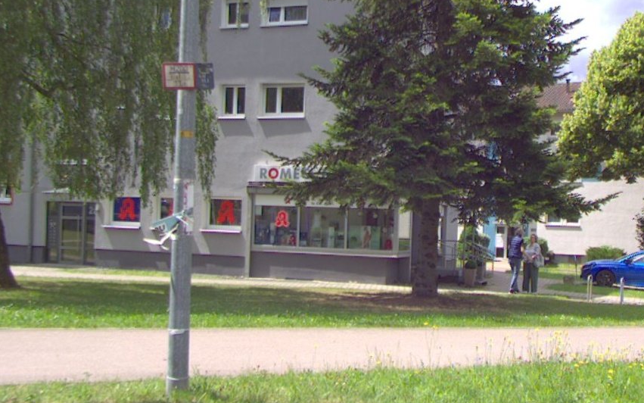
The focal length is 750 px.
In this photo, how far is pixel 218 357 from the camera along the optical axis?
25.8ft

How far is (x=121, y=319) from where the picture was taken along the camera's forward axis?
9879mm

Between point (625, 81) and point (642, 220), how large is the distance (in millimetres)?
9538

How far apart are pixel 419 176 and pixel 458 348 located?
5.78 metres

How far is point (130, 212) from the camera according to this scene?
83.6ft

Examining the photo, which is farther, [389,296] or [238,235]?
[238,235]

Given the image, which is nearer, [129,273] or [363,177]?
[363,177]

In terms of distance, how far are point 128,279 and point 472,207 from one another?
9.09 meters

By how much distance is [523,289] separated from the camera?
2064 cm

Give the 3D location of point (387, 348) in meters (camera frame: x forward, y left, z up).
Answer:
(8.81, -0.78, -1.68)

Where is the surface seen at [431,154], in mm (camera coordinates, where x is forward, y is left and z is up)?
(14950, -2203, 906)

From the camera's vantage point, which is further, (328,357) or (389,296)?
(389,296)

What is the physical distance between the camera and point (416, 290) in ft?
56.3

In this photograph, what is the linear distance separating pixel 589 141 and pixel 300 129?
22.5m

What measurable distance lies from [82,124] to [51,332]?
26.9 feet

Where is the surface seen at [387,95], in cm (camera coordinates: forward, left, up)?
(1764, -153, 239)

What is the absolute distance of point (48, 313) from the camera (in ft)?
34.2

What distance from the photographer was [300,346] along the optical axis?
8.75 metres

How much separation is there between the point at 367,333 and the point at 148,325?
2.80m

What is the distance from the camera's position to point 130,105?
1543 centimetres

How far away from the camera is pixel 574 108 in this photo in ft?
150

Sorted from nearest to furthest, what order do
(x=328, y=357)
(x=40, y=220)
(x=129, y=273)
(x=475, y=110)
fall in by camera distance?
(x=328, y=357)
(x=475, y=110)
(x=129, y=273)
(x=40, y=220)

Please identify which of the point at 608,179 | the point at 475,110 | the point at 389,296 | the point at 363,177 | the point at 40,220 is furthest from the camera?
the point at 608,179
